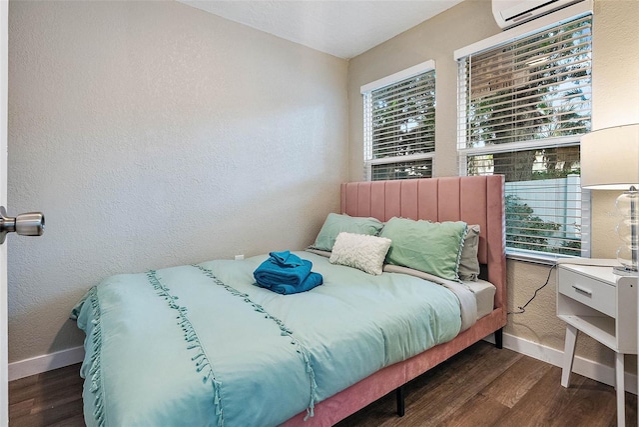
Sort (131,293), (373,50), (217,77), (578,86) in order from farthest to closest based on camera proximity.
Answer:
(373,50), (217,77), (578,86), (131,293)

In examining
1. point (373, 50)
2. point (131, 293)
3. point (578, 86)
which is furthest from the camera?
point (373, 50)

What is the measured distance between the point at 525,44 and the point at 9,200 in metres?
3.53

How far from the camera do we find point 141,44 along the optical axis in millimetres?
2322

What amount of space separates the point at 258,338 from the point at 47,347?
1839mm

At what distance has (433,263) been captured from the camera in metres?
2.11

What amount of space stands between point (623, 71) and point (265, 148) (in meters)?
2.50

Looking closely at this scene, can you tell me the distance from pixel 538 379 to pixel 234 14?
342cm

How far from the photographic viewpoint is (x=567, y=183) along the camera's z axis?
205 cm

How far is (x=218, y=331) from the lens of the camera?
124 cm

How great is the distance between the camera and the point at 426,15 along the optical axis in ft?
8.77

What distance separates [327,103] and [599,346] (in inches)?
115

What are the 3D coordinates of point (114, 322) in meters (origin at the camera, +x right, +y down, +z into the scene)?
(-0.86, 0.46, 1.34)

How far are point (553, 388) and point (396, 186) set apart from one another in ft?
5.66

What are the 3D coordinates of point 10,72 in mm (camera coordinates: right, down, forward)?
(-1869, -851, 1918)

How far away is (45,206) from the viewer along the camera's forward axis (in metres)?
2.03

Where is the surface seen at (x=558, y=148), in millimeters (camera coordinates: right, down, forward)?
(1580, -429, 2096)

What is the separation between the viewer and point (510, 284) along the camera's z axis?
2295 millimetres

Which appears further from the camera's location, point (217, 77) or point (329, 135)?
point (329, 135)

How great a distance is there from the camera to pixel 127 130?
2.29 m

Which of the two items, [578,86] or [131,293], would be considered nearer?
[131,293]

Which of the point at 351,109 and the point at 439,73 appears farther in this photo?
the point at 351,109

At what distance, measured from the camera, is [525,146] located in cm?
221
